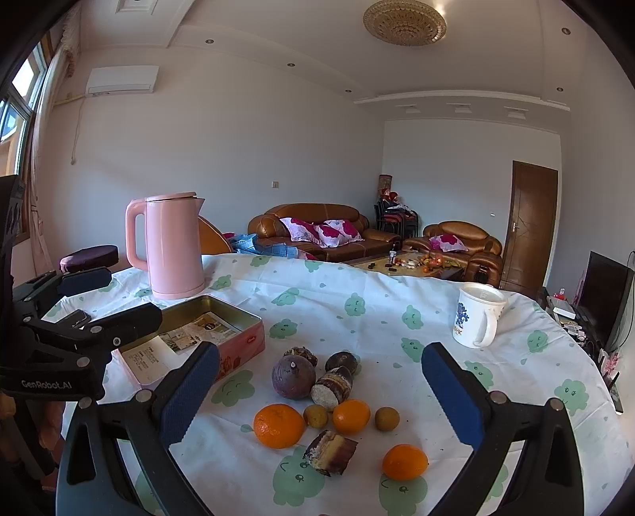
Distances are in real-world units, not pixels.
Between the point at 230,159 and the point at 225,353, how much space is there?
2.78m

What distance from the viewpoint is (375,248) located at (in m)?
3.13

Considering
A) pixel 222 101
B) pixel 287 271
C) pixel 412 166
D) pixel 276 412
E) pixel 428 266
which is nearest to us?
pixel 276 412

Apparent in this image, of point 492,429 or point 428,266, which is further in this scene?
point 428,266

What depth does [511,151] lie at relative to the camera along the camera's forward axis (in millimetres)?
2758

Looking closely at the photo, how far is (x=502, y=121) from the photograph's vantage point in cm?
263.9

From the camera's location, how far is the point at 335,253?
8.660ft

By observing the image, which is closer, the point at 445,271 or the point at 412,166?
the point at 445,271

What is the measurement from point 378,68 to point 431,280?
3391 mm

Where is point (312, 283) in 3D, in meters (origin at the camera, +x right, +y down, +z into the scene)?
(-0.019, 0.023, 0.540)

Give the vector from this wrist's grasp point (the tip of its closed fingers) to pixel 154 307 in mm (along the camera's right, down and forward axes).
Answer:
(-101, -16, -9)

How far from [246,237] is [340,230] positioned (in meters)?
1.71

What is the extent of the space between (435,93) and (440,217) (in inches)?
86.14

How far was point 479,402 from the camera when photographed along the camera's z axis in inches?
2.47

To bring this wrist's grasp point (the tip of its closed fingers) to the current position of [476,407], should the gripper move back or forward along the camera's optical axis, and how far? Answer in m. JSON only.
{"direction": "back", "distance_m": 0.068}

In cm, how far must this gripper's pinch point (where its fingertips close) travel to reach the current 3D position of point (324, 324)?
30.3

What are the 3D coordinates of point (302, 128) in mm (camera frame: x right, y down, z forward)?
(-262, -2060, 3031)

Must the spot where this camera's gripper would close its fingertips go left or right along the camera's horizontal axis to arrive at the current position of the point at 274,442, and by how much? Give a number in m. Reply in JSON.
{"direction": "left", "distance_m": 0.042}

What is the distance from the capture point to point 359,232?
366.8 centimetres

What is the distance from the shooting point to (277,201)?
308.8 centimetres

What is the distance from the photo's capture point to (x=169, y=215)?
0.43 m

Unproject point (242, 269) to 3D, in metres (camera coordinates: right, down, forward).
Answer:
(-0.192, -0.010, 0.578)

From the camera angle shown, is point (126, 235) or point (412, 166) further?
point (412, 166)

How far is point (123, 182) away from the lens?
5.531ft

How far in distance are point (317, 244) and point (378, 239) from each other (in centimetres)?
126.0

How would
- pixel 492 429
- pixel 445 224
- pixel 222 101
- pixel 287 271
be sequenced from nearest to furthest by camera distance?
pixel 492 429 < pixel 287 271 < pixel 222 101 < pixel 445 224

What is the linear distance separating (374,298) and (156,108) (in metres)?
2.78
